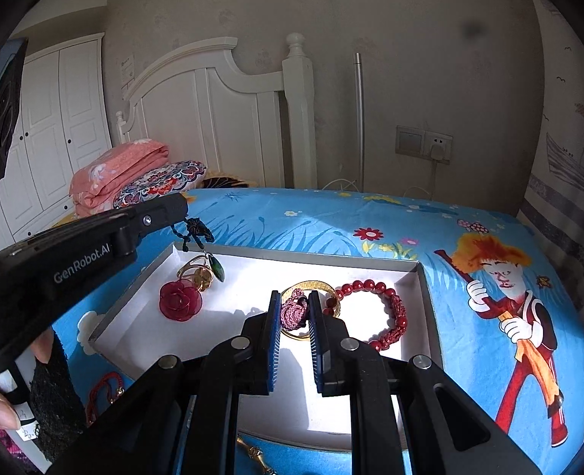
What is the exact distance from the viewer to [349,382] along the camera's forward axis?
0.200ft

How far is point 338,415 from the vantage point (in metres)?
0.125

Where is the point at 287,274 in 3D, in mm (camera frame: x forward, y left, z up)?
(238, 5, -37)

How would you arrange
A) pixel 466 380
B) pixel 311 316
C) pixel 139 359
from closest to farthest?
1. pixel 311 316
2. pixel 466 380
3. pixel 139 359

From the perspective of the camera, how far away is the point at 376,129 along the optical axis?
62.2 cm

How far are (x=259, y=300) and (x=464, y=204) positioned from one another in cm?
69.6

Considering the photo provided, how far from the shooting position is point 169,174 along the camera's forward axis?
68.9 cm

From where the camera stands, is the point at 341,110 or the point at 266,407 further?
the point at 341,110

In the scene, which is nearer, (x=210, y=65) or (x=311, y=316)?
(x=311, y=316)

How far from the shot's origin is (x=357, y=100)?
0.533 metres

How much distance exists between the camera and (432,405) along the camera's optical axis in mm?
41

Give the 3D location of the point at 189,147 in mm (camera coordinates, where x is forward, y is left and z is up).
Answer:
(985, 488, 431)

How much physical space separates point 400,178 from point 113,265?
0.746 meters

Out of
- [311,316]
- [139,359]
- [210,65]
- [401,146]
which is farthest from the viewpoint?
[210,65]

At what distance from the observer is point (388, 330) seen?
0.585ft

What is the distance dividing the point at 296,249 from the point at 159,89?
1204 millimetres

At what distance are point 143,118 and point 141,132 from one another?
100mm

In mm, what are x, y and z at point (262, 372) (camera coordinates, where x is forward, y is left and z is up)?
(64, 9, -42)

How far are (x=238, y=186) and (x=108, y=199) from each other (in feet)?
2.120

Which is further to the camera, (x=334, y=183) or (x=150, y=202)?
(x=334, y=183)

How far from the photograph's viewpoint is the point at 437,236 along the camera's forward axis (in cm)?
29.2

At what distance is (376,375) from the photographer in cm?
5.6
